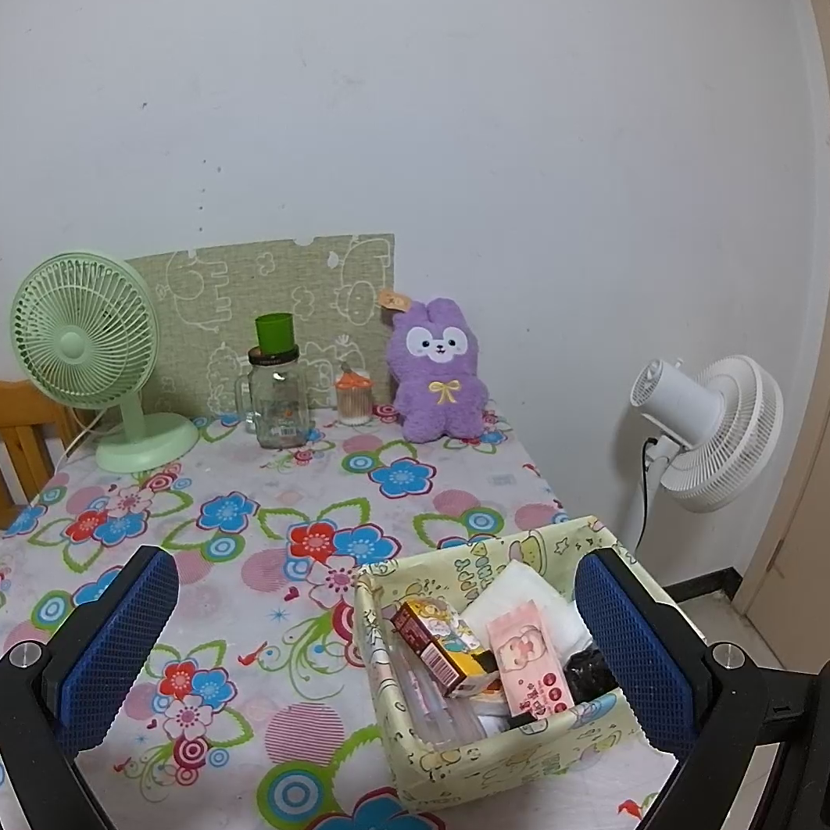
Question: Distance of the white fan from the lens? Round it.
Answer: around 65 centimetres

Question: the purple plush how wide
Round it.
Answer: around 12 centimetres

Question: Estimate how far from the lens the flower-print cloth is. Round it.
Answer: around 26 centimetres

